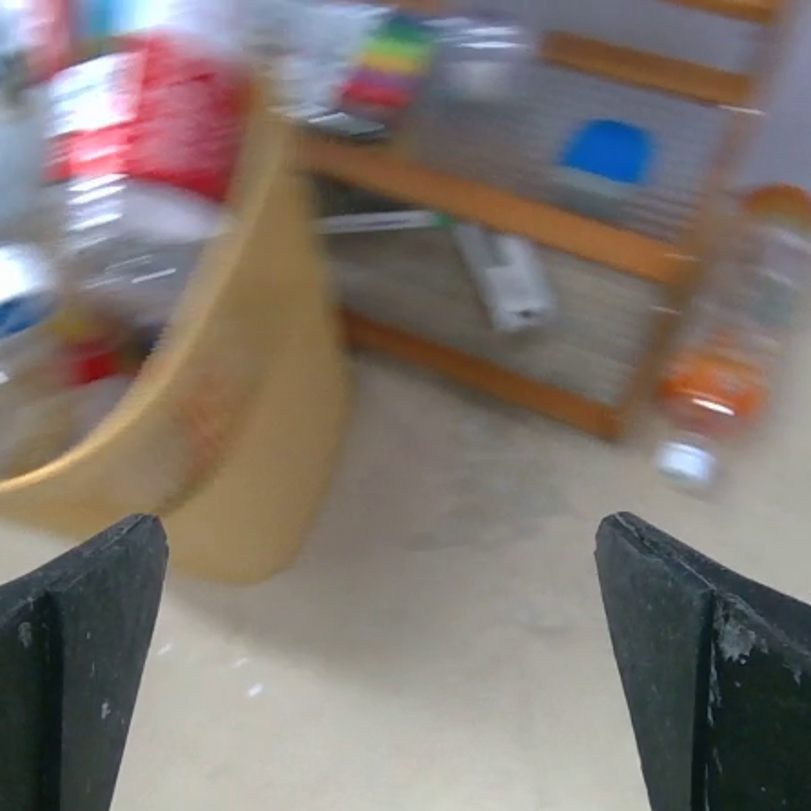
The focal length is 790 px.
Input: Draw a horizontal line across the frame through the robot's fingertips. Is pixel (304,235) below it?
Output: No
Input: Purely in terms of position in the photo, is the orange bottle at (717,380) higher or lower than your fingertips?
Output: Higher
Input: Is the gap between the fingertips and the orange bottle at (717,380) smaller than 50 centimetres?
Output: Yes
